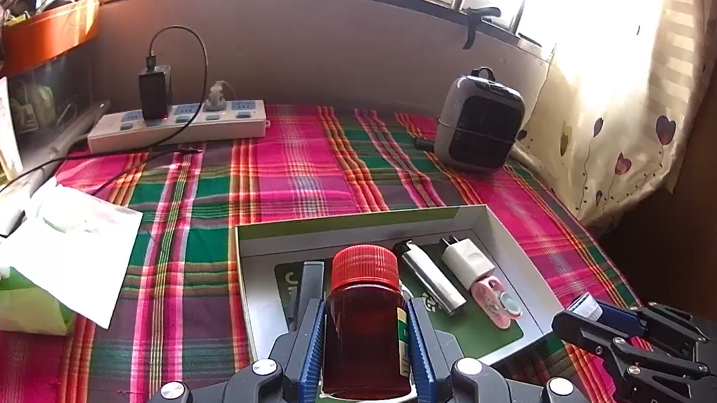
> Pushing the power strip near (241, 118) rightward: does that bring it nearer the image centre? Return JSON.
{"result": "yes"}
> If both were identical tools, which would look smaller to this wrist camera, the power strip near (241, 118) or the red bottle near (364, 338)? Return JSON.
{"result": "the power strip"}
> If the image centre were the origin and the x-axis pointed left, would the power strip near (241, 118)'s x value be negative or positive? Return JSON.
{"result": "positive"}
